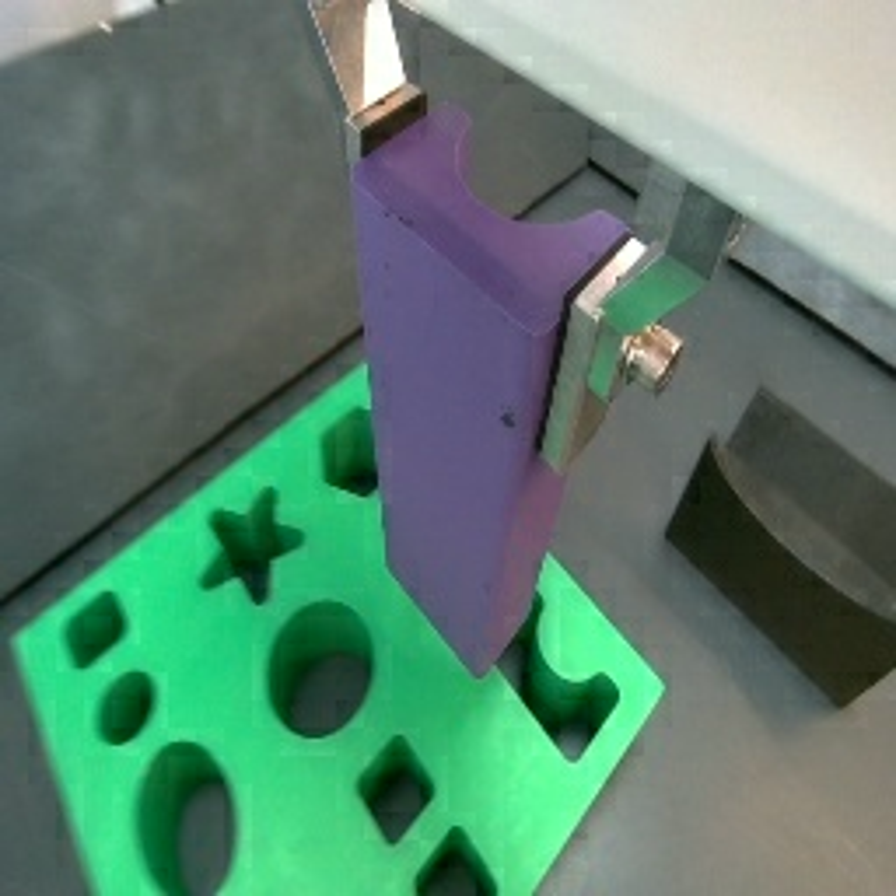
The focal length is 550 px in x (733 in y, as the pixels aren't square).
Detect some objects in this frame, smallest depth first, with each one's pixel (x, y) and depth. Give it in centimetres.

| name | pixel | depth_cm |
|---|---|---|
| green shape sorter board | [260, 642] | 27.2 |
| black curved block | [792, 530] | 35.9 |

